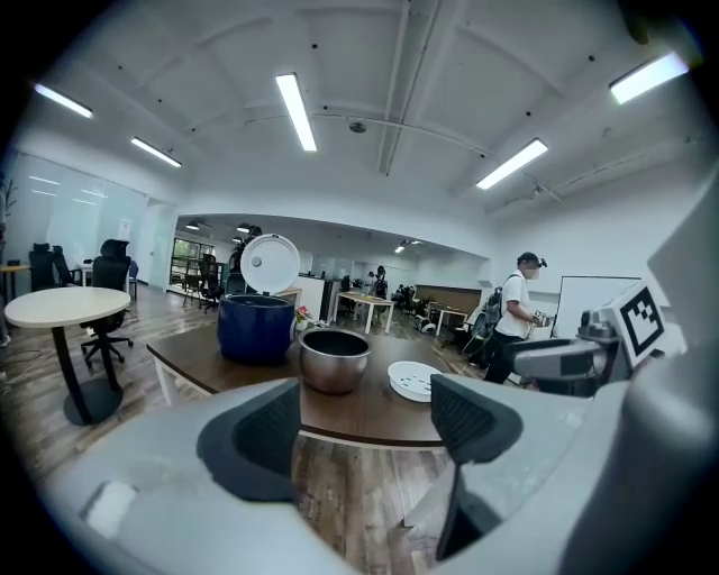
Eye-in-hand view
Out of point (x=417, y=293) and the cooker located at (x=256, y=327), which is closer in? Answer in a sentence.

Pretty sure it's the cooker located at (x=256, y=327).

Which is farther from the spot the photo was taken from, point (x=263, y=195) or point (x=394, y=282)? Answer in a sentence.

Point (x=394, y=282) is further away.

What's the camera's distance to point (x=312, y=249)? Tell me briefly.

About 4.78 meters from the camera.

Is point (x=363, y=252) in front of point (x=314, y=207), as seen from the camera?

nope

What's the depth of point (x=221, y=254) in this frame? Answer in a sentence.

It's roughly 4.36 meters from the lens.

